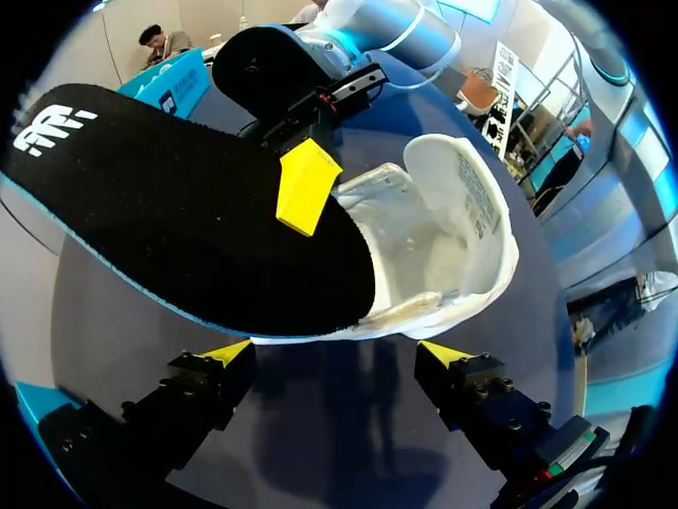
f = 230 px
Farther one, the insole @ (181, 212) or pixel (351, 445)?
[a] the insole @ (181, 212)
[b] pixel (351, 445)
-> b
Of pixel (242, 419) and pixel (402, 175), which lies nearer to the camera?
[a] pixel (402, 175)
[b] pixel (242, 419)
-> a
Between pixel (360, 123) and pixel (209, 178), which is at greater depth?
[a] pixel (360, 123)
[b] pixel (209, 178)
-> a
Looking at this photo, would you say pixel (256, 172) is nearer to the camera than pixel (491, 309)?
[a] Yes
[b] No
-> a
how far away is the insole @ (181, 212) from pixel (242, 419)
[a] 10.8 cm
[b] 34.7 cm
[c] 19.4 cm
[d] 62.0 cm
-> c
